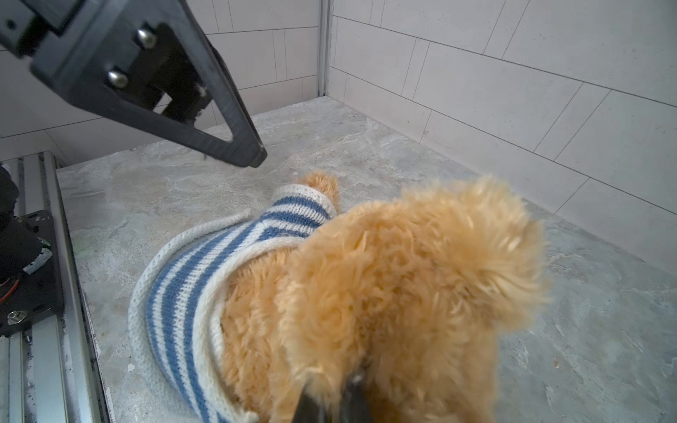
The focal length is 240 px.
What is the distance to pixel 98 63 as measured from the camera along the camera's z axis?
10.9 cm

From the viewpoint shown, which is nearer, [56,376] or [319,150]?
[56,376]

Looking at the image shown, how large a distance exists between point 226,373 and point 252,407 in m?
0.017

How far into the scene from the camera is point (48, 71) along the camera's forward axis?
4.15 inches

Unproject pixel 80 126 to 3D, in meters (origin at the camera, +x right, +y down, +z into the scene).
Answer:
(-0.524, -0.206, 0.509)

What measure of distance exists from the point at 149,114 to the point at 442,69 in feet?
2.038

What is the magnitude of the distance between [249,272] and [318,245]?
4.1 cm

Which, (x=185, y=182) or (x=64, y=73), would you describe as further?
(x=185, y=182)

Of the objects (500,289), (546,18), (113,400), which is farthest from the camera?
(546,18)

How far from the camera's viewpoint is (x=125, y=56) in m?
0.110

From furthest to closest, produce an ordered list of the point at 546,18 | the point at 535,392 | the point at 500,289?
the point at 546,18 → the point at 535,392 → the point at 500,289

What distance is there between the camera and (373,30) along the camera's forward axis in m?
0.627

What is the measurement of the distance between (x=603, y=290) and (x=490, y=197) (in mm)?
467

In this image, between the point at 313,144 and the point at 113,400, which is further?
the point at 313,144

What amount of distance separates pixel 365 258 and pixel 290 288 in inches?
1.22

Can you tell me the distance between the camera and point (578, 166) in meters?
0.440

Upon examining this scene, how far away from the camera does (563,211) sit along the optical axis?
1.578ft

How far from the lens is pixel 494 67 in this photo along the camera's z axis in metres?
0.475

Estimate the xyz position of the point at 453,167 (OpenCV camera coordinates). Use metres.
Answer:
(0.302, -0.132, 0.562)

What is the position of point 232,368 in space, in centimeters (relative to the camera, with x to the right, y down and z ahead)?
(-4.1, 5.7, 10.4)

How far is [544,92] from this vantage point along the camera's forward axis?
435mm

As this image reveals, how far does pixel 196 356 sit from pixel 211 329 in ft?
0.040

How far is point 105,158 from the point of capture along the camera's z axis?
50.1 centimetres
